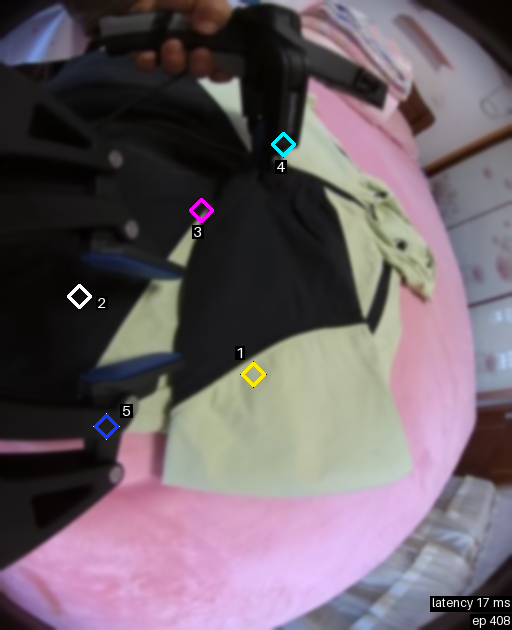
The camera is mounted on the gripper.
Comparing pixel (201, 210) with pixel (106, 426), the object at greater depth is pixel (201, 210).
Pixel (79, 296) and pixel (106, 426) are 9 cm apart.
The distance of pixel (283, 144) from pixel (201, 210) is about 8 cm.
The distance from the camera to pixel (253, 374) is 15 cm.
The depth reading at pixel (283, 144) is 14 cm.
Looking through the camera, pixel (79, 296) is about 12 cm away.
